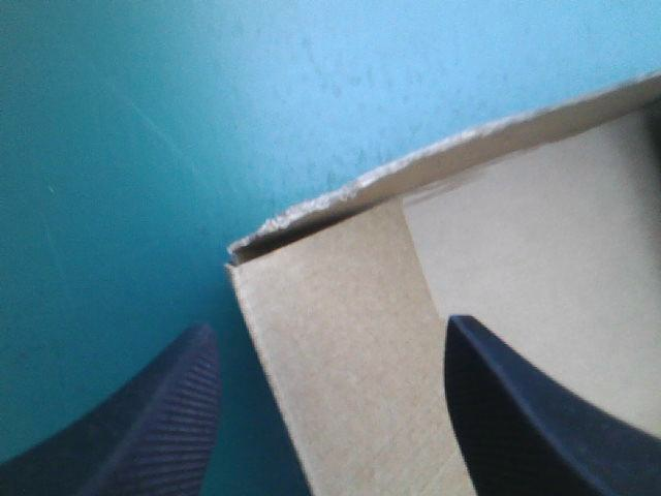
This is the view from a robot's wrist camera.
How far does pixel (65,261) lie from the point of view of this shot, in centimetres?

27 cm

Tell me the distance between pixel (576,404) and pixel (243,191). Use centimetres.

21 cm

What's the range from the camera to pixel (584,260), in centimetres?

27 cm

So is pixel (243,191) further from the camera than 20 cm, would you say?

Yep

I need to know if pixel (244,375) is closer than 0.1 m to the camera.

Nope

